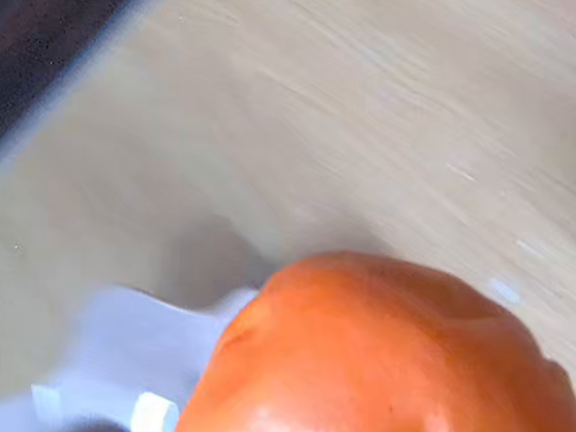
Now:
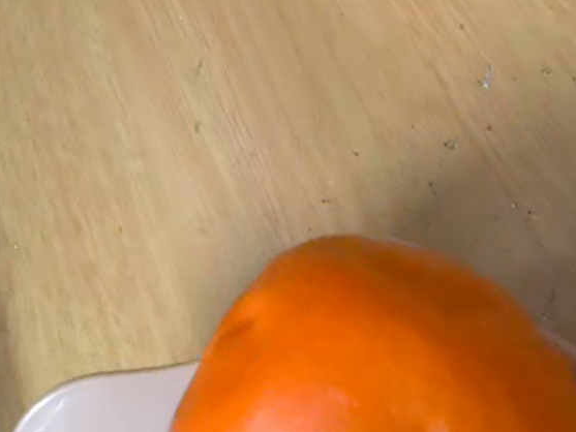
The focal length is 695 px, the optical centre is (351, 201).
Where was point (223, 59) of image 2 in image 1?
[69, 258]
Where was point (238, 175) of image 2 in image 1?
[79, 319]
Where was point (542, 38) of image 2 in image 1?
[225, 204]
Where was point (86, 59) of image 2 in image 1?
out of view
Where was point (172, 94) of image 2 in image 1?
[40, 286]
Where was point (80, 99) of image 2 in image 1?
out of view
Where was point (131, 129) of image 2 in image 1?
[17, 313]
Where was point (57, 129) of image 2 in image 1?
out of view
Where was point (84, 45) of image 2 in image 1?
out of view
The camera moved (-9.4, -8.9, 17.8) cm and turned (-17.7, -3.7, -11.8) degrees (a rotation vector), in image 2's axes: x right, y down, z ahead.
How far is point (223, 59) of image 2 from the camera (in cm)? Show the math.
In image 1: (69, 258)
Lens distortion: small, but non-square pixels can throw off triangulation
Depth by eye ≈ 26.8 cm
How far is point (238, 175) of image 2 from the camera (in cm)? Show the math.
In image 1: (79, 319)
Lens distortion: small, but non-square pixels can throw off triangulation
Depth by eye ≈ 25.1 cm
